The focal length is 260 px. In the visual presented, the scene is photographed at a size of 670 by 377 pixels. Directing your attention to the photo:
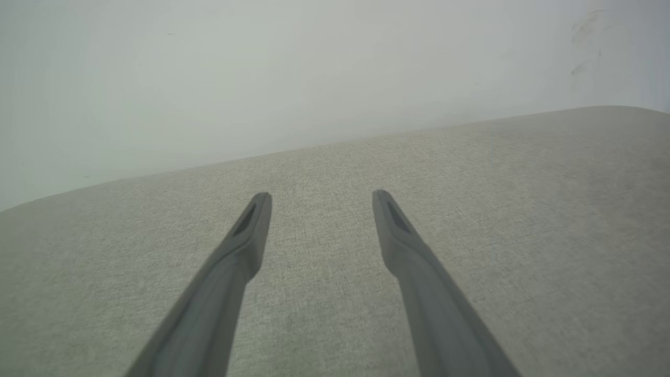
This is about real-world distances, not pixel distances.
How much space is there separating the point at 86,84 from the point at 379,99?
56.2 centimetres

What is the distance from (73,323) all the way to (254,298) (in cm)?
12.5

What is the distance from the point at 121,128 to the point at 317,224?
1.690ft

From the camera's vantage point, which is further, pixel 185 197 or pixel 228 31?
pixel 228 31

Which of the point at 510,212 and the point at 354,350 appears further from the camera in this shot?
the point at 510,212

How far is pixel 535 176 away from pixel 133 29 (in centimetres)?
62.2

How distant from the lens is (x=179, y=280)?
18.7 centimetres

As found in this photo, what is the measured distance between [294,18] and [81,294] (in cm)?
47.3

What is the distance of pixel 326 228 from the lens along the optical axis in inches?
8.65

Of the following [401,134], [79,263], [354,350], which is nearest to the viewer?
[354,350]

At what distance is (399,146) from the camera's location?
13.82 inches

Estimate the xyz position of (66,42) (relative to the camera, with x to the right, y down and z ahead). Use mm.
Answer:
(-463, -235, 411)

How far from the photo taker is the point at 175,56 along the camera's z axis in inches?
17.74

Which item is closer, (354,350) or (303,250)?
(354,350)

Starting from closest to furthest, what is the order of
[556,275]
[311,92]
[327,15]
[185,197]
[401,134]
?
1. [556,275]
2. [185,197]
3. [401,134]
4. [327,15]
5. [311,92]

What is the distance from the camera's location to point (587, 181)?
240mm

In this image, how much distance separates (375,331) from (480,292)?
7.2 centimetres

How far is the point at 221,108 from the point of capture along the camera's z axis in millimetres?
509

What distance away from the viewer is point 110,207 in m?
0.286

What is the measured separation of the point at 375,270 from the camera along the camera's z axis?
7.06 inches

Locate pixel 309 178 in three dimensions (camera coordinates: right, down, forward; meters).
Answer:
(-0.030, -0.001, 0.291)

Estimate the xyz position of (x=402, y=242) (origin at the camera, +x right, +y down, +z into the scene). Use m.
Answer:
(0.021, 0.020, 0.080)

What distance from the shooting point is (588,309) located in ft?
0.472
